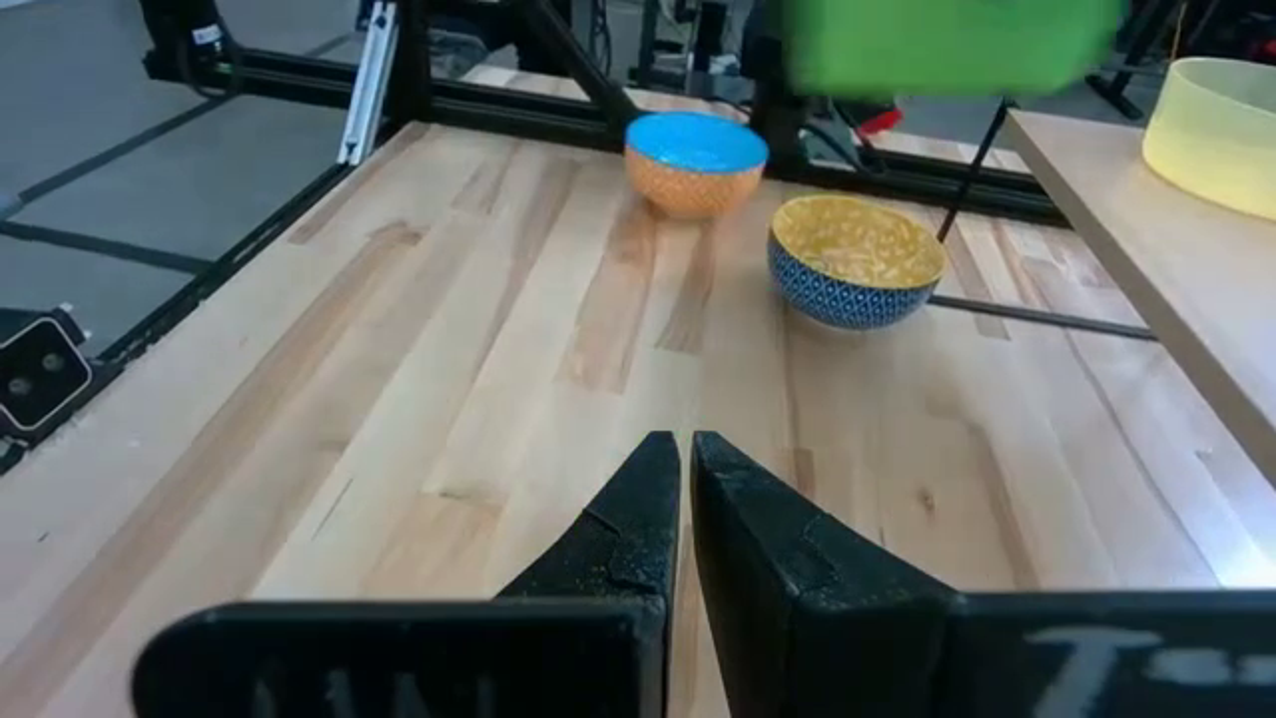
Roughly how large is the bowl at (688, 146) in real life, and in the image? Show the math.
Actual size ≈ 11.6 cm
Edges: (627, 165), (764, 165)
Apparent size = 764 - 627 = 137 px
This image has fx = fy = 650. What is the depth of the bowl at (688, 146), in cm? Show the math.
Distance = focal length · actual size / apparent size = 650 · 11.6 / 137 = 55.0 cm
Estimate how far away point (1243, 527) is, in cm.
35.4
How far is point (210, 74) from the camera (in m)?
0.66
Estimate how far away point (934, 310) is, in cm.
48.7
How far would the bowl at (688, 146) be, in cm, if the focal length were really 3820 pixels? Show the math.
Distance = focal length · actual size / apparent size = 3820 · 11.6 / 137 = 323.4 cm
